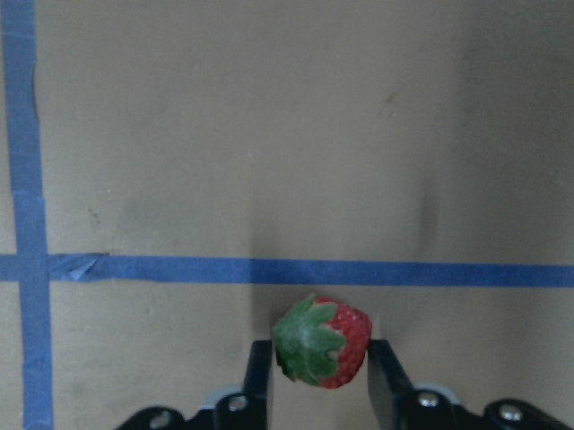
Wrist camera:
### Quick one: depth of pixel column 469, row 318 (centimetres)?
About 17.4 cm

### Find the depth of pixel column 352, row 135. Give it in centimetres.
About 15.2 cm

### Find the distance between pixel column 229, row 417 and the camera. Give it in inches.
About 4.2 in

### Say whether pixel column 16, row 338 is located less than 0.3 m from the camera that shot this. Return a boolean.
True

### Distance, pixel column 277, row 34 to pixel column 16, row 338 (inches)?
About 5.6 in

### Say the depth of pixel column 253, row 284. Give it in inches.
About 6.2 in

